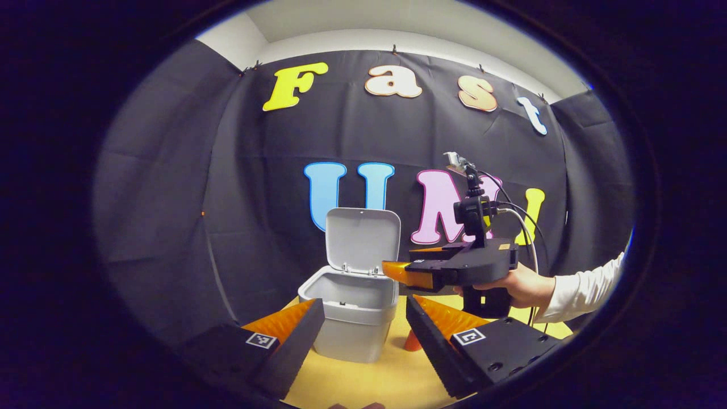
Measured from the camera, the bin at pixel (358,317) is 32.2 cm away.
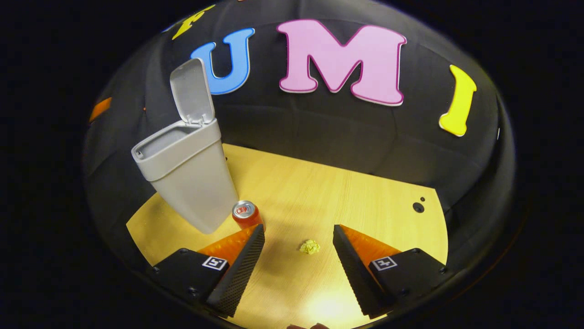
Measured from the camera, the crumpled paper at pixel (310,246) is 31.0 cm away.
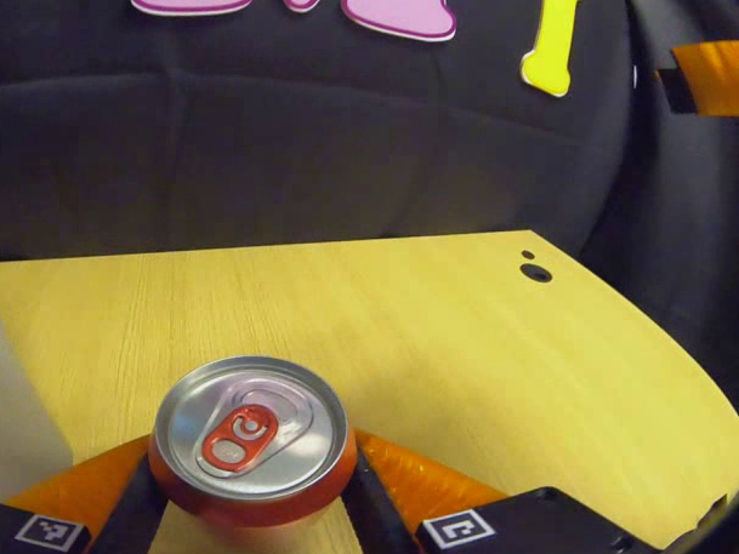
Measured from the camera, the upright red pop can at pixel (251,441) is 9.8 cm away.
